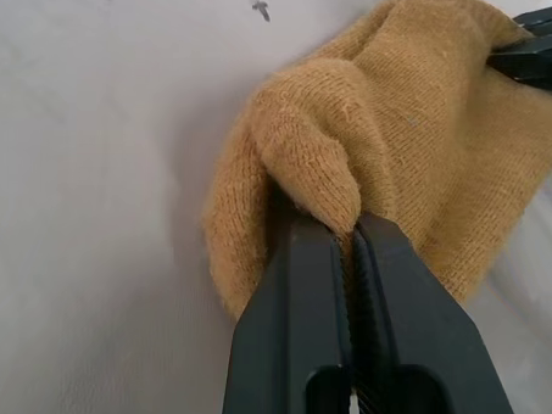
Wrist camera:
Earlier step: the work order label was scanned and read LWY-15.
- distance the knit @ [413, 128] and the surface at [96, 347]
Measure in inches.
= 3.6
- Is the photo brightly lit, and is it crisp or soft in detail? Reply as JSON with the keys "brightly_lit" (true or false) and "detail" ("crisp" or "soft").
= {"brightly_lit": false, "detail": "soft"}
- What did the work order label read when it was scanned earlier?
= The work order label read LWY-15.
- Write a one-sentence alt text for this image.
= Black gripper jaws hold a bunched-up mustard-coloured knit cloth above a pale surface.
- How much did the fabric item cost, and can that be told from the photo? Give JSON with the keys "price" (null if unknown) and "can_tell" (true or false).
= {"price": null, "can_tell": false}
